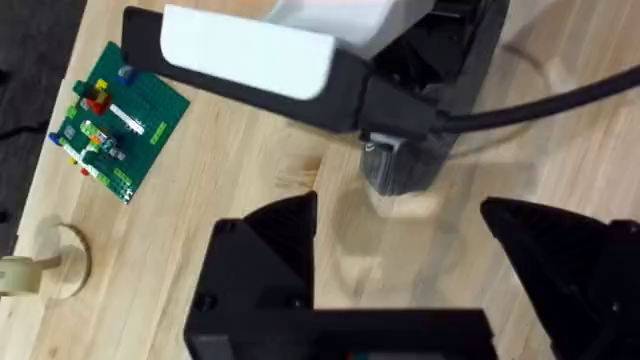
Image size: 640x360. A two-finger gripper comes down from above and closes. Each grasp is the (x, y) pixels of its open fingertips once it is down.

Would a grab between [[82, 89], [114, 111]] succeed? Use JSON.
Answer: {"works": true}

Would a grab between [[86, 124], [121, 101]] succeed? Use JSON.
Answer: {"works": false, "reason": "misses"}

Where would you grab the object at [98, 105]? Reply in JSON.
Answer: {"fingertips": [[82, 107], [116, 86]]}

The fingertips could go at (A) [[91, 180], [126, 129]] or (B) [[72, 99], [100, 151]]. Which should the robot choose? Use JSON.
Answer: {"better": "A", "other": "finger_hits_object"}

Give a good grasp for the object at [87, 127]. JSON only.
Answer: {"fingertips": [[86, 177], [122, 123]]}

